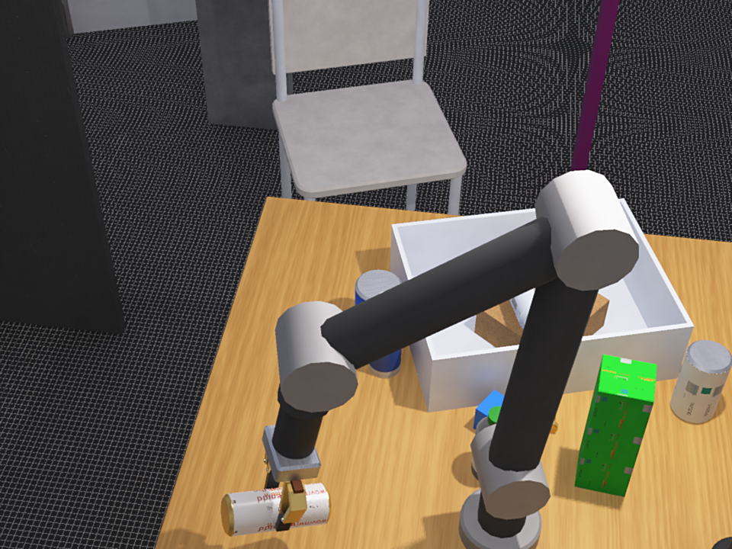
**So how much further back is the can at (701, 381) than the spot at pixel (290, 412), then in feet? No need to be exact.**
1

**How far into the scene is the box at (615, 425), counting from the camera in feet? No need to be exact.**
5

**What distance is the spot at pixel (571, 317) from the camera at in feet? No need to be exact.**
4

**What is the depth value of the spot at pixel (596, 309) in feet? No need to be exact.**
6

